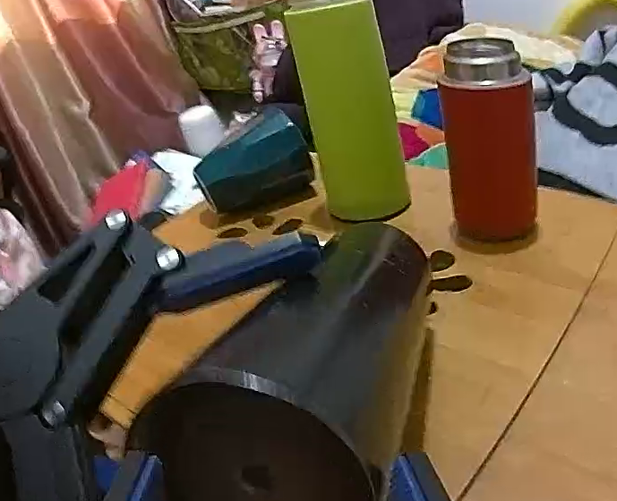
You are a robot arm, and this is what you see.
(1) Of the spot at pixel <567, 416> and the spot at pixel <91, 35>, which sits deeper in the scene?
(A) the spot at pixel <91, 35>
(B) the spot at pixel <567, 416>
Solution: A
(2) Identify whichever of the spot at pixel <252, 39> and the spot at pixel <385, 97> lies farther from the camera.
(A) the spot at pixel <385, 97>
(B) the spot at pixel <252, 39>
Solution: B
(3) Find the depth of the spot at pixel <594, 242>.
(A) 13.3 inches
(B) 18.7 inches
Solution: A
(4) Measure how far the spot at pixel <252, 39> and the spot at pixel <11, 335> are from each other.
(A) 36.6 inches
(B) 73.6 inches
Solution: B
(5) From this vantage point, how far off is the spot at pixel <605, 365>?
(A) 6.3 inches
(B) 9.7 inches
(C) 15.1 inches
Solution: B
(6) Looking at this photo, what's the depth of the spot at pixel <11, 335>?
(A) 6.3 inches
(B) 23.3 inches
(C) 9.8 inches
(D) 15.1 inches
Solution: A
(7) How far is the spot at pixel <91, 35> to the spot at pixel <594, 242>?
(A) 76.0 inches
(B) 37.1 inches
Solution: A
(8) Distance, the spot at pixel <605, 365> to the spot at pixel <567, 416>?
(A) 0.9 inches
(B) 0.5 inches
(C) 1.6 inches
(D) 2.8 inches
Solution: C
